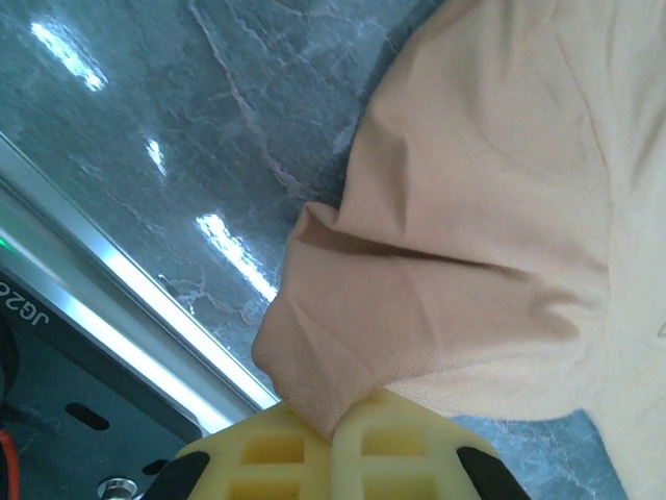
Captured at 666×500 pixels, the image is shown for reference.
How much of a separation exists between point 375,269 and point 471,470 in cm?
5.8

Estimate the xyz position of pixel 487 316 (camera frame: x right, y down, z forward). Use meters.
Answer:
(0.051, 0.021, 0.130)

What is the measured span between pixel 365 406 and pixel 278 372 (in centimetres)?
1.9

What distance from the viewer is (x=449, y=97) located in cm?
10.9

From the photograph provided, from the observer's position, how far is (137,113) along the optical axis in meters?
0.099

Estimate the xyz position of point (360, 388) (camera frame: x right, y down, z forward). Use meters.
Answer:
(0.006, 0.027, 0.080)

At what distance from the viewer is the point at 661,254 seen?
159 mm

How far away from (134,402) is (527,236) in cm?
14.1

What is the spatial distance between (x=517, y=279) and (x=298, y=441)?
96 mm

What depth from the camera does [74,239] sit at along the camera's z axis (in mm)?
113

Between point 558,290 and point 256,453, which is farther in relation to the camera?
point 558,290

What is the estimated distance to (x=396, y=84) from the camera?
0.103m

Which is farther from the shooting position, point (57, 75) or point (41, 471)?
point (41, 471)

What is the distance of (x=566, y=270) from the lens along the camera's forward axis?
14.3cm

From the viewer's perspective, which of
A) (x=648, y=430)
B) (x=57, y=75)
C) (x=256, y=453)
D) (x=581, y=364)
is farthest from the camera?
(x=648, y=430)

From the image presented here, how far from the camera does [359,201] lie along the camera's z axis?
11.2 centimetres

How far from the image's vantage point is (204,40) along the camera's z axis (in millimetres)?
94

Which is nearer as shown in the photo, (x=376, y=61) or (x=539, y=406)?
(x=376, y=61)

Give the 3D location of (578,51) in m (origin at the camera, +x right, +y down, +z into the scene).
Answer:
(0.070, -0.055, 0.113)

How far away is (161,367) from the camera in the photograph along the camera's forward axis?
0.140 m

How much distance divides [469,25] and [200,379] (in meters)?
0.137

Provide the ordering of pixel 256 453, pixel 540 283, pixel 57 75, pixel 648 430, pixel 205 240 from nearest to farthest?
1. pixel 256 453
2. pixel 57 75
3. pixel 205 240
4. pixel 540 283
5. pixel 648 430

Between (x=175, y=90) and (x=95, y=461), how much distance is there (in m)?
0.131
